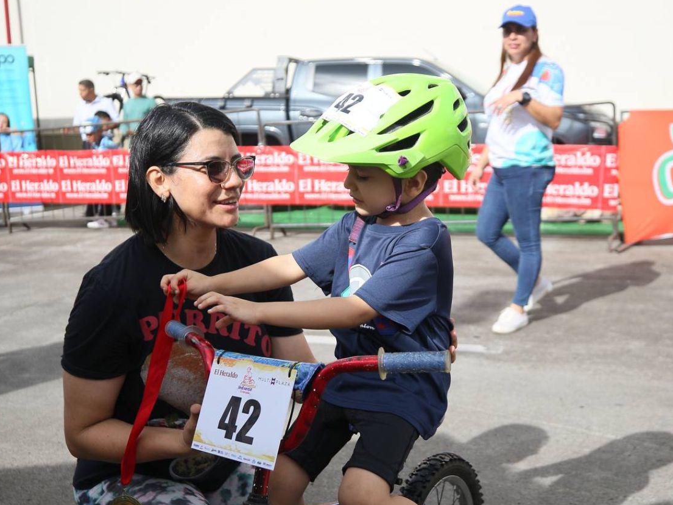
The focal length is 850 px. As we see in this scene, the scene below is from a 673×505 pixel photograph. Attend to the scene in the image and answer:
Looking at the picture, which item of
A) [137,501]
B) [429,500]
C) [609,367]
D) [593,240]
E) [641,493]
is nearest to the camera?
[137,501]

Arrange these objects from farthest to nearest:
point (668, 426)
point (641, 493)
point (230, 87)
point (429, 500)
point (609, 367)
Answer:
point (230, 87)
point (609, 367)
point (668, 426)
point (641, 493)
point (429, 500)

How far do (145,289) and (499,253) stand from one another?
14.3ft

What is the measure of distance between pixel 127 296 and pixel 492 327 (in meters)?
4.36

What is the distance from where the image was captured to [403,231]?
8.11 ft

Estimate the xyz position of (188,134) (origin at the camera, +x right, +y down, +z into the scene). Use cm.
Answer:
(-42, -33, 238)

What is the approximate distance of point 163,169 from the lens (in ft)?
7.87

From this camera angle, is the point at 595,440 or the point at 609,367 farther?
the point at 609,367

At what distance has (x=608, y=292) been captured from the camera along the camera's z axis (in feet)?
24.1

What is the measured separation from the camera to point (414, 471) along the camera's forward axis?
102 inches

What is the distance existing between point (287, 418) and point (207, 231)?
2.45ft

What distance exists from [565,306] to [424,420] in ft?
15.6

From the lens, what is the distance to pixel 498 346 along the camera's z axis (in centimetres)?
585

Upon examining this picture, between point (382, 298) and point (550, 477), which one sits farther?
point (550, 477)

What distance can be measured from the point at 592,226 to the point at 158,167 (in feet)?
27.9

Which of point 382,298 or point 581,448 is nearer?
point 382,298

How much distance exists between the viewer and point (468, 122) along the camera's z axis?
8.64 feet

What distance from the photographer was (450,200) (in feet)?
32.4

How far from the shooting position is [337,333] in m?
2.57

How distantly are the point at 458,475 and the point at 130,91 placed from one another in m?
14.7

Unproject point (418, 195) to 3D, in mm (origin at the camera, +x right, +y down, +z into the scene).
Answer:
(242, -170, 2510)

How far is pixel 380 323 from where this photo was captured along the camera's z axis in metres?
2.42

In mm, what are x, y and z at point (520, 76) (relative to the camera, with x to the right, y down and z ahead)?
(1264, -1210, 5822)
